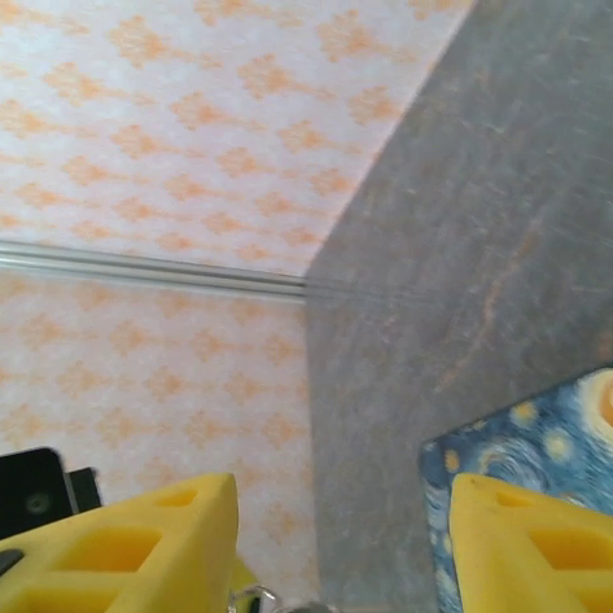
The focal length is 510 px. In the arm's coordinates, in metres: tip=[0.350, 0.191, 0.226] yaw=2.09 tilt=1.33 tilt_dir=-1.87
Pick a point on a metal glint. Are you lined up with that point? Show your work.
Metal glint: at (267, 603)
Where the gripper would land, going straight down: right of the picture
Gap right in the picture ≈ -0.072 m
Gap up in the picture ≈ -0.031 m
Picture right, in the arm's axes = (cos(yaw), sin(yaw)) = (cos(2.09), sin(2.09)) = (-0.496, 0.868)
Picture up, in the arm's axes = (-sin(yaw), cos(yaw)) = (-0.868, -0.496)
Move = gap right * picture right + gap up * picture up = -0.072 * (-0.496, 0.868) + (-0.031) * (-0.868, -0.496) = (0.063, -0.047) m
Target = tip + move = (0.350, 0.191) + (0.063, -0.047) = (0.413, 0.144) m
Distance to move = sqrt(0.063^2 + (-0.047)^2) = 0.079 m
Lined up (within 0.02 m)? 0.079 >= 0.02, so no
